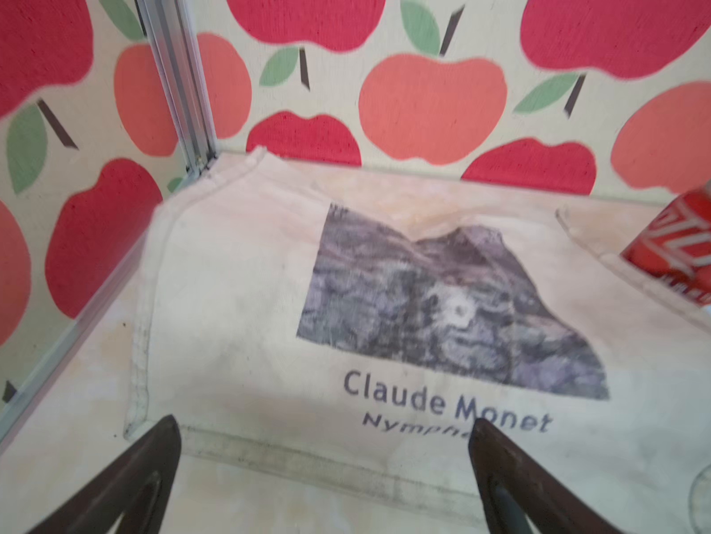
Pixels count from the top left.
For this photo, is the spot at (569,56) or the spot at (185,337) closer to the camera? Answer in a sentence.
The spot at (185,337) is closest.
For this photo, is the spot at (46,248) or the spot at (499,489) closer to the camera? Answer in a sentence.
The spot at (499,489) is closest.
For this photo, is the spot at (486,502) or the spot at (550,143) closer to the camera? Answer in a sentence.
The spot at (486,502) is closest.
How far from the camera would you say the spot at (541,329) is? Report lengths in centimeters. Answer in a sentence.
I'd say 18.5 centimetres.
